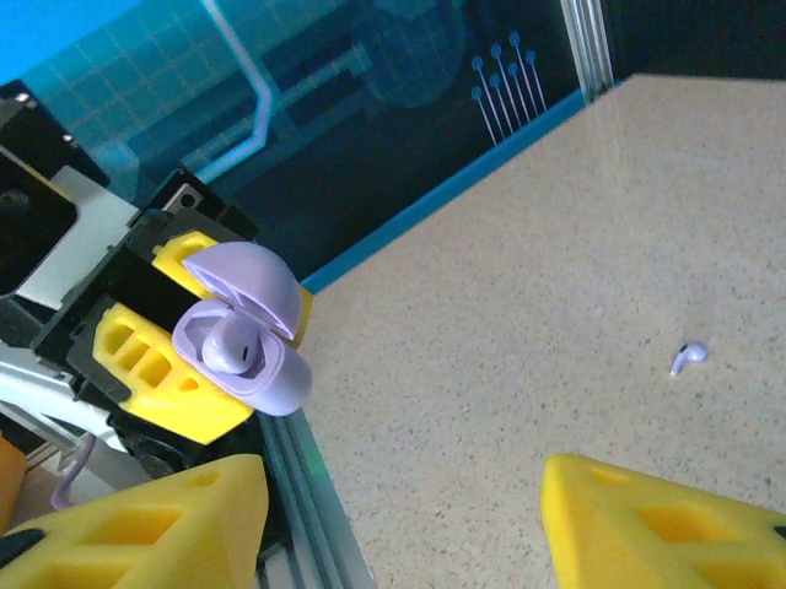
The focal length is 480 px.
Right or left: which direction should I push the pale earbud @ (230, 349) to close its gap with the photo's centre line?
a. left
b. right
b
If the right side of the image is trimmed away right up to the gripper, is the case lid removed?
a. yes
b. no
b
